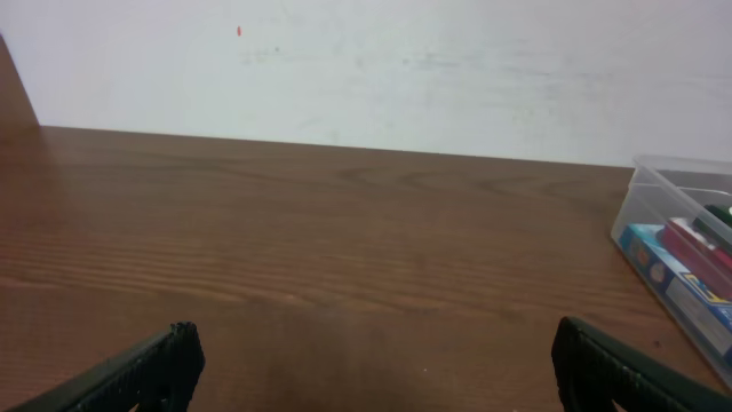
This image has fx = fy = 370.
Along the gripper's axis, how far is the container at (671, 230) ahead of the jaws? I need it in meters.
In the gripper's forward direction, the gap from the tips to the container at (671, 230) measures 0.246 meters.
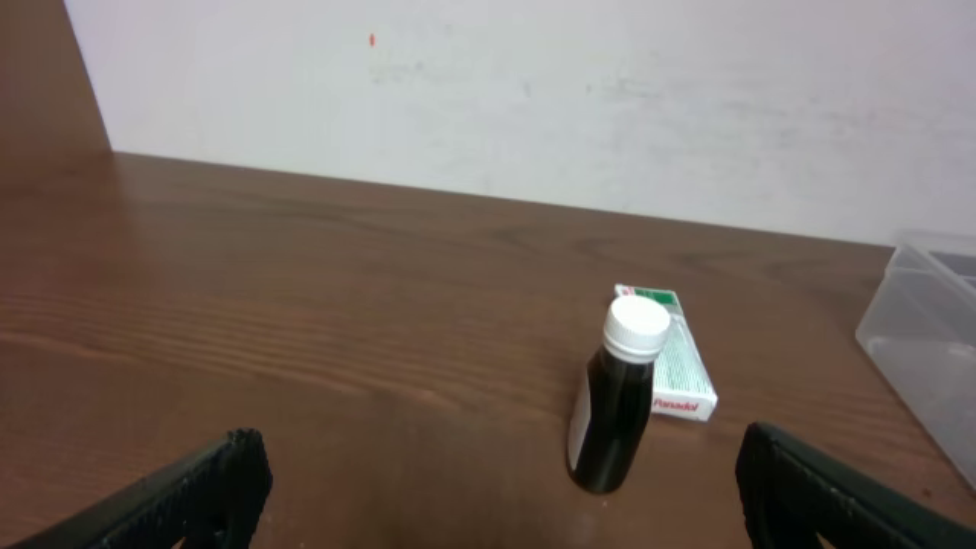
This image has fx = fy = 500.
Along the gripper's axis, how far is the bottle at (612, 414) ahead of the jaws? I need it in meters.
In the gripper's forward direction, the gap from the tips to the bottle at (612, 414) measures 0.123 meters.
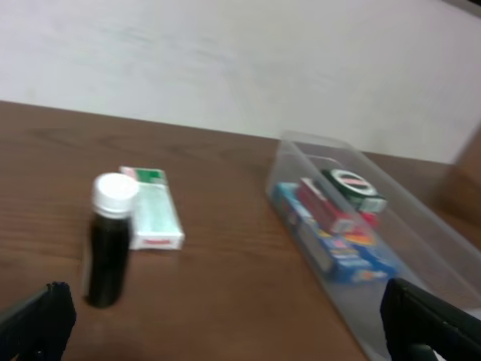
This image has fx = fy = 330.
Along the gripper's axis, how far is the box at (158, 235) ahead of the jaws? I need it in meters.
In the gripper's forward direction, the gap from the tips to the box at (158, 235) measures 0.201 meters.
